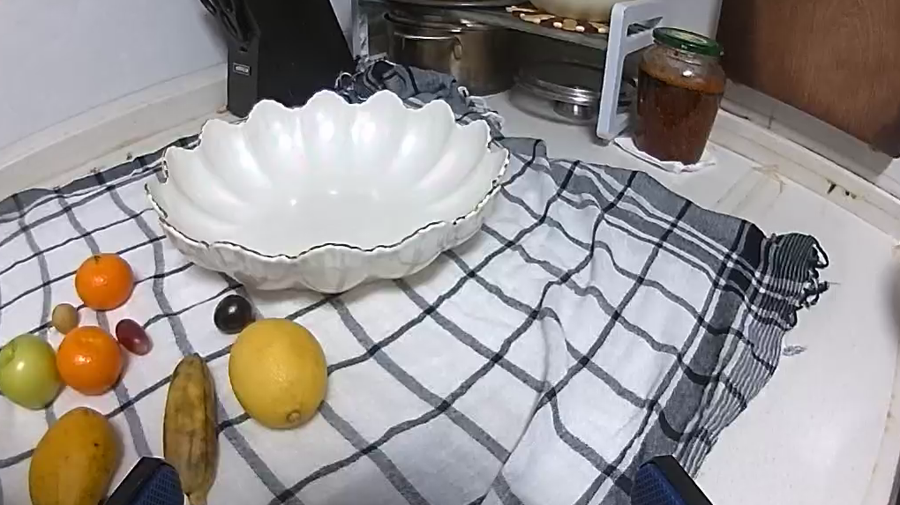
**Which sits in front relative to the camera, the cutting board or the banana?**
the banana

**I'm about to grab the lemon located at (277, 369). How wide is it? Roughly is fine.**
0.05 m

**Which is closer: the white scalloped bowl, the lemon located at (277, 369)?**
the lemon

